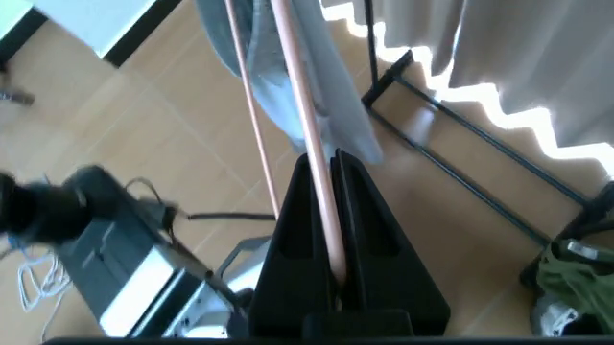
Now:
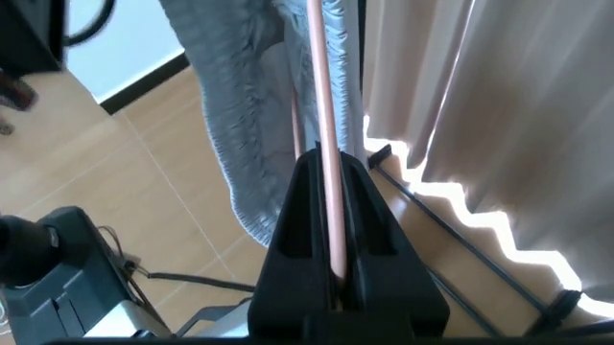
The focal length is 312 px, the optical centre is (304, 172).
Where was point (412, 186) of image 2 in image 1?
[438, 94]
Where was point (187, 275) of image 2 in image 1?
[224, 212]
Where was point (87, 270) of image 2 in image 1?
[118, 223]
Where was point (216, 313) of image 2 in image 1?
[255, 242]
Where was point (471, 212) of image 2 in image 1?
[506, 113]
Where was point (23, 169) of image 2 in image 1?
[54, 135]
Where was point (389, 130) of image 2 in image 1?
[408, 37]
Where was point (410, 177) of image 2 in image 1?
[435, 85]
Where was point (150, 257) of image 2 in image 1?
[187, 201]
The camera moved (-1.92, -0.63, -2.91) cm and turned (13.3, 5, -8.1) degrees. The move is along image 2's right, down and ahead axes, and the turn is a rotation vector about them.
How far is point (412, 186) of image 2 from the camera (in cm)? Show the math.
In image 1: (438, 94)
Lens distortion: small
With the camera's turn undone = (438, 94) rotated by (-13.3, -5, 8.1) degrees = (408, 186)
Shift in x = 408 - 412 = -4 px, too small to triangulate
Estimated depth ≈ 115.5 cm
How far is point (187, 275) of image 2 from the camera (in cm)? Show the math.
In image 1: (224, 212)
Lens distortion: small
With the camera's turn undone = (224, 212) rotated by (-13.3, -5, 8.1) degrees = (178, 276)
Shift in x = 178 - 187 = -9 px, too small to triangulate
Estimated depth ≈ 112.5 cm
